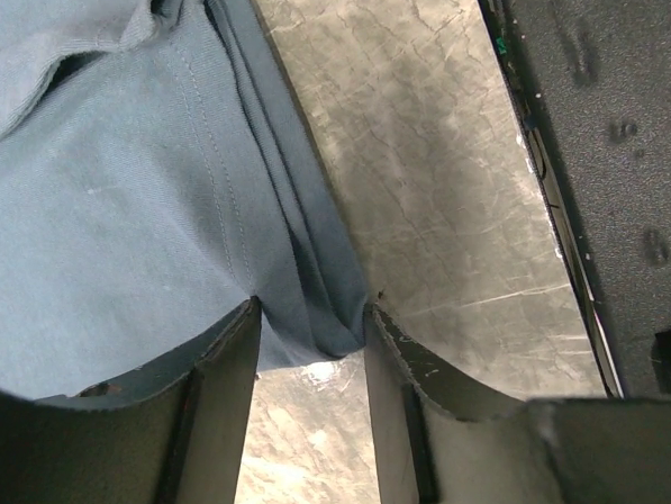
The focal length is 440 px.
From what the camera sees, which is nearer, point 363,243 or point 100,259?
point 363,243

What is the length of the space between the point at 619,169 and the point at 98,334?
0.199 meters

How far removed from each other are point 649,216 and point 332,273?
0.091m

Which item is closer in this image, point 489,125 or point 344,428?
point 489,125

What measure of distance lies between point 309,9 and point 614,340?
5.25 inches

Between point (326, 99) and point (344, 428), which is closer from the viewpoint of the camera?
point (326, 99)

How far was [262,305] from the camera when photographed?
153mm

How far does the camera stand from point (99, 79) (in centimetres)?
14.7

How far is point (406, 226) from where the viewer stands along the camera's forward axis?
0.140m

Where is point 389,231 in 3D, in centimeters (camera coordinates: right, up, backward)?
(1.7, 0.7, -14.2)

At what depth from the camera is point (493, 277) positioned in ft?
0.447

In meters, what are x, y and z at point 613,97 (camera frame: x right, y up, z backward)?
(0.071, 0.039, -0.113)

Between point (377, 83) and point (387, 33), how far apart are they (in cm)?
1.4

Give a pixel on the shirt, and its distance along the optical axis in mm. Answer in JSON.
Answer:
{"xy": [116, 212], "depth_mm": 164}

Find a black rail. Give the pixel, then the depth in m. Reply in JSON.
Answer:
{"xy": [600, 156], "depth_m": 0.117}

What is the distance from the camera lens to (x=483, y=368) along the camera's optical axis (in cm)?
14.5

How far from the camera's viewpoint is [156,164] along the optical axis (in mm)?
152

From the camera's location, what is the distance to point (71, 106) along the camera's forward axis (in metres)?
0.152

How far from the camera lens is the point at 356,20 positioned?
129 mm
